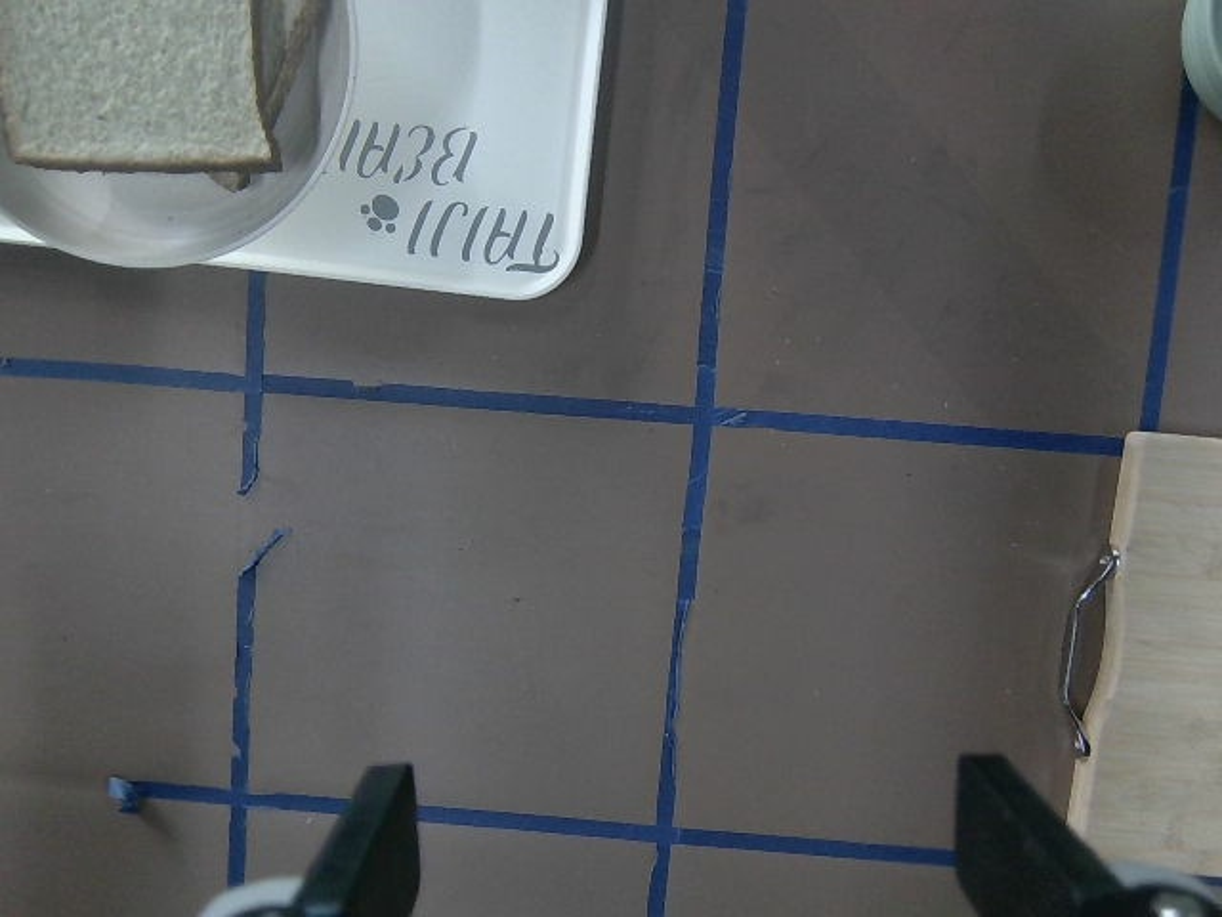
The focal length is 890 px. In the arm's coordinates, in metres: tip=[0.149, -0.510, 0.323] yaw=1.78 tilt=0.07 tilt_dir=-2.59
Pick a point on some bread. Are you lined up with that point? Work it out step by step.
Bread: pixel (125, 85)
Spot straight below the gripper: (654, 538)
Offset right in the image ≈ -0.213 m
Offset up in the image ≈ 0.208 m
Image right, in the arm's axes = (cos(yaw), sin(yaw)) = (cos(1.78), sin(1.78)) = (-0.208, 0.978)
Image up, in the arm's axes = (-sin(yaw), cos(yaw)) = (-0.978, -0.208)
Move = offset right · image right + offset up · image up = -0.213 · (-0.208, 0.978) + 0.208 · (-0.978, -0.208) = (-0.159, -0.252) m
New position = tip + move = (0.149, -0.510) + (-0.159, -0.252) = (-0.010, -0.762) m
Length of the move = √((-0.159)² + (-0.252)²) = 0.298 m
Lined up (within 0.02 m)? 0.298 ≥ 0.02, so no
